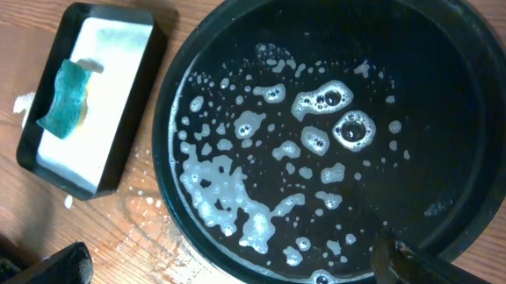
**What advance is still needed to bring the fingertips level with the foam blob at (x=322, y=101)?
A: 24 cm B: 9 cm C: 15 cm**
A

**What advance is still needed to bring the fingertips level with the green sponge?
A: 33 cm B: 144 cm C: 69 cm D: 16 cm**
A

**The gripper needs to line up with the green sponge; what side-to-side move does that take?
A: right: 24 cm B: left: 24 cm**
B

**How far do I need to slide sideways to line up with the foam blob at (x=322, y=101)?
A: left: 11 cm B: right: 11 cm**
B

